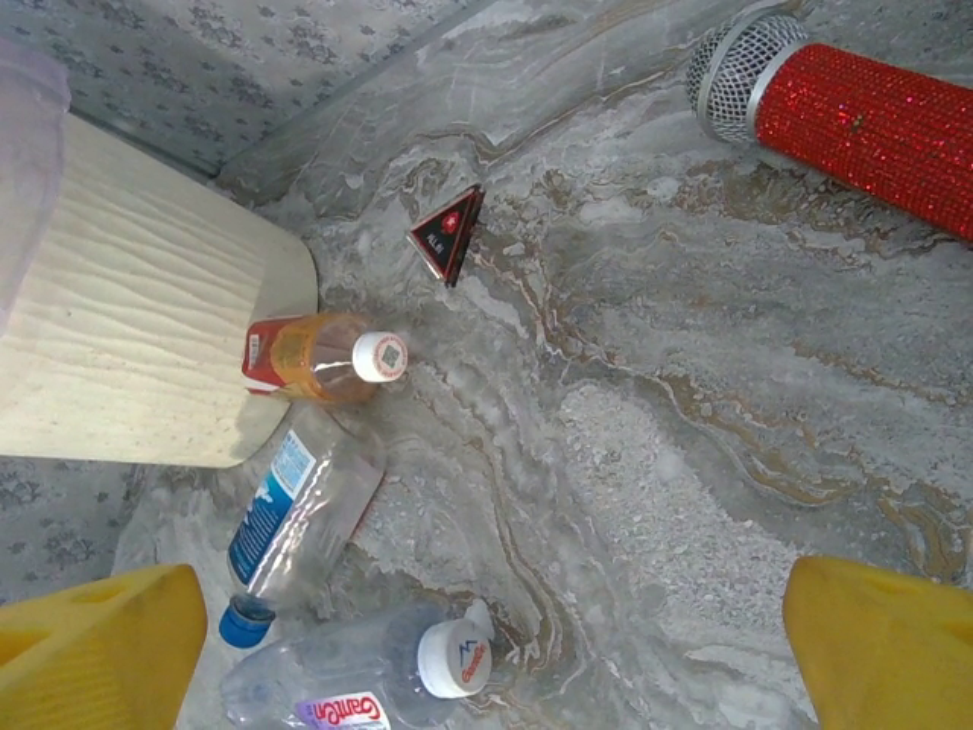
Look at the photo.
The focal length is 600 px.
[INFO] the red-labelled bottle grasp width: 5 centimetres.
[INFO] the red glittery bar observed depth: 20 centimetres.
[INFO] est. distance the small red-and-black triangle at (449, 233) to the red-labelled bottle at (312, 358): 12 centimetres.
[INFO] camera range to the red-labelled bottle: 36 centimetres.
